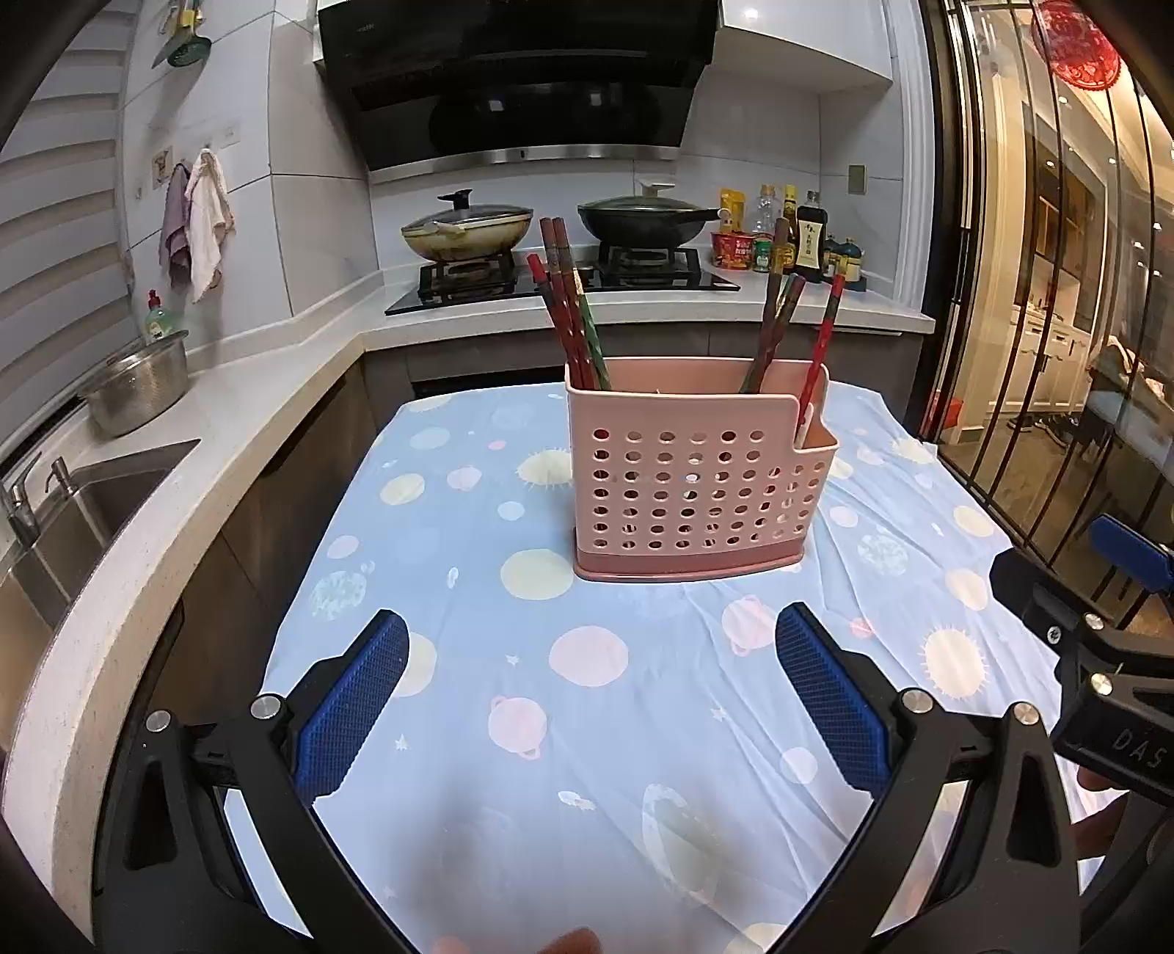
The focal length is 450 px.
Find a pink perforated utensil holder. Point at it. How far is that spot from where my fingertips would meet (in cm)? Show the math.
Where the fingertips would meet: pixel (587, 594), depth ≈ 13.1 cm
Pink perforated utensil holder: pixel (695, 481), depth ≈ 27.5 cm
Forward = object depth - fingertip depth = 27.5 - 13.1 = 14.4 cm
Right of the fingertips ≈ 6.7 cm
Down from the fingertips ≈ -3.2 cm
Distance = sqrt(forward^2 + right^2 + down^2) = sqrt(14.4^2 + 6.7^2 + (-3.2)^2) = 16.2 cm
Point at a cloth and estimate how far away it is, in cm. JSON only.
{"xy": [613, 759], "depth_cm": 21.0}
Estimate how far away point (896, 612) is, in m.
0.274
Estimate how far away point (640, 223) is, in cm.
89.1
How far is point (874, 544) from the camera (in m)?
0.335
